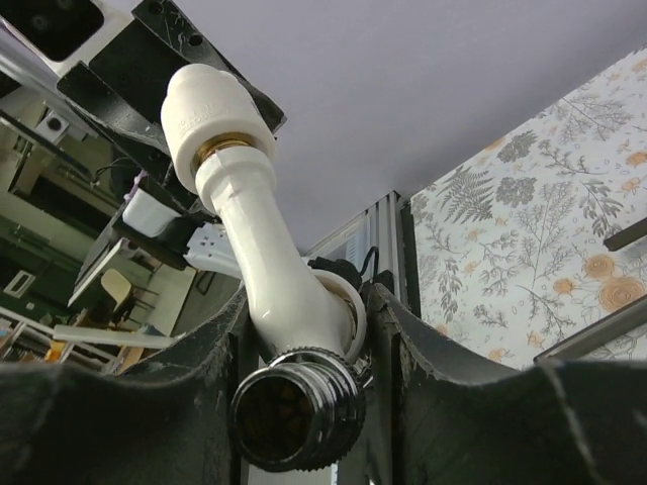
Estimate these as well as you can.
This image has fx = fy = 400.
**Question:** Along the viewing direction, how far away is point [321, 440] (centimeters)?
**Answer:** 8.2 centimeters

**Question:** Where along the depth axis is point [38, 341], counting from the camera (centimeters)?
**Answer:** 369.0 centimeters

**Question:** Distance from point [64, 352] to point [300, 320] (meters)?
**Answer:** 4.029 meters

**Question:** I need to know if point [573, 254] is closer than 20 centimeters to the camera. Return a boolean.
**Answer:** false

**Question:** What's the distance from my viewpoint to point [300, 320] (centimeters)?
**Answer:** 10.7 centimeters

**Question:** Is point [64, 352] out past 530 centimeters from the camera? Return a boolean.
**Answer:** false

